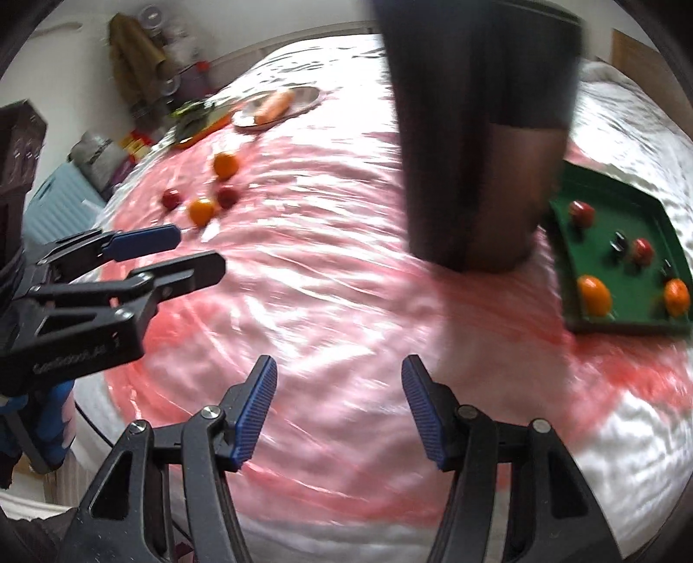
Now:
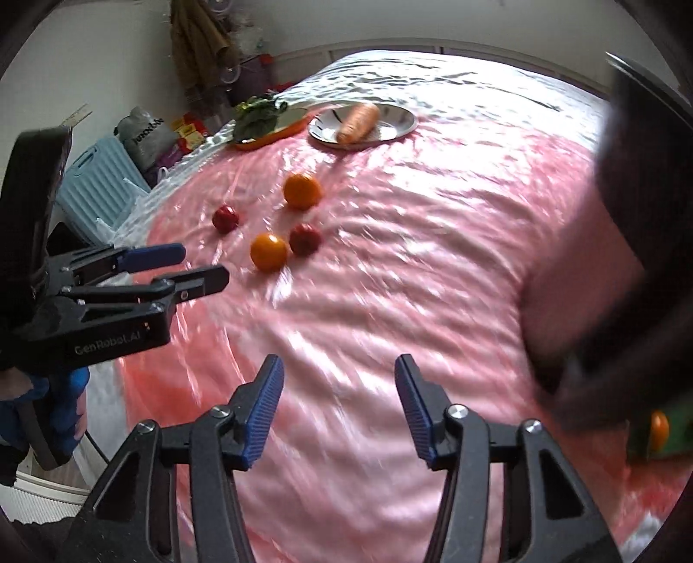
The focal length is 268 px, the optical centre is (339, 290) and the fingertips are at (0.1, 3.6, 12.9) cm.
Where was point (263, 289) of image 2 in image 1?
[199, 237]
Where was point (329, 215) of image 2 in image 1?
[246, 177]
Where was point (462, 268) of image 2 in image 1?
[345, 186]
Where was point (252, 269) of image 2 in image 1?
[192, 227]
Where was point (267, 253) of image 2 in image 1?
[200, 212]
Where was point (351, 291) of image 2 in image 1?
[257, 219]
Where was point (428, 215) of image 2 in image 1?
[319, 158]
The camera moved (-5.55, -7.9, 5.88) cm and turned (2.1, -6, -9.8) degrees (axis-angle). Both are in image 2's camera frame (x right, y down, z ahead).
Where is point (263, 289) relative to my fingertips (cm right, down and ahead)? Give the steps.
In image 1: (199, 237)
Lens distortion: too large to triangulate
Depth by eye ≈ 25.2 cm
Right of the camera ≈ -7.3 cm
Down from the camera ≈ -0.1 cm
Offset = (right, down, depth) - fingertips = (-7.3, -0.1, 25.2) - (0.1, 3.6, 12.9) = (-7.4, -3.7, 12.3) cm
Is that point where the fingertips would close? no
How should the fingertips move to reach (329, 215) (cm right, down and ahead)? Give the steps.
In image 1: (246, 177)
Lens distortion: too large to triangulate
Depth by eye ≈ 29.1 cm
Right of the camera ≈ -1.1 cm
Down from the camera ≈ -8.4 cm
Offset = (right, down, depth) - fingertips = (-1.1, -8.4, 29.1) - (0.1, 3.6, 12.9) = (-1.2, -12.0, 16.2) cm
Is that point where the fingertips would close? no
